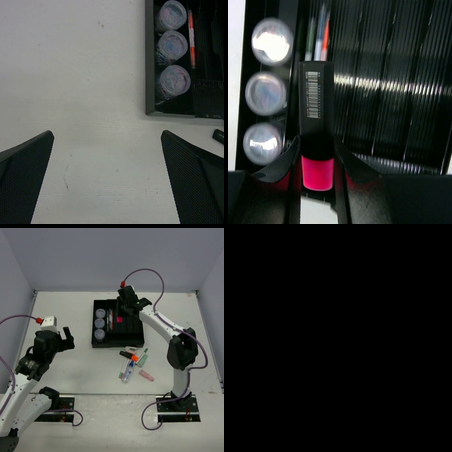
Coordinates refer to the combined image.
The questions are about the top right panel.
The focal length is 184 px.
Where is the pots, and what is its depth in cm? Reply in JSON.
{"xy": [265, 93], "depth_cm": 26.8}
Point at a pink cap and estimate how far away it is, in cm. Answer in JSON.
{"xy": [317, 174], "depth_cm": 14.0}
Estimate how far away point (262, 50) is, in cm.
25.8
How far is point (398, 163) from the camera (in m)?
0.28
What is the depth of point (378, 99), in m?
0.27
